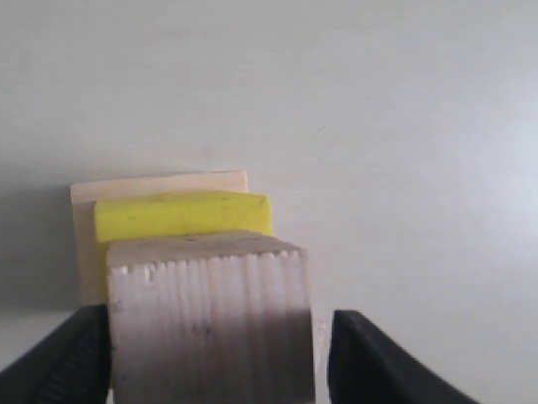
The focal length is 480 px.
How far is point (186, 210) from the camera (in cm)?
16.0
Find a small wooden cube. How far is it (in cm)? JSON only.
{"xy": [210, 309], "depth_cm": 11.4}
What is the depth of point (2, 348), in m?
0.282
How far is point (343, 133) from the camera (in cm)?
32.5
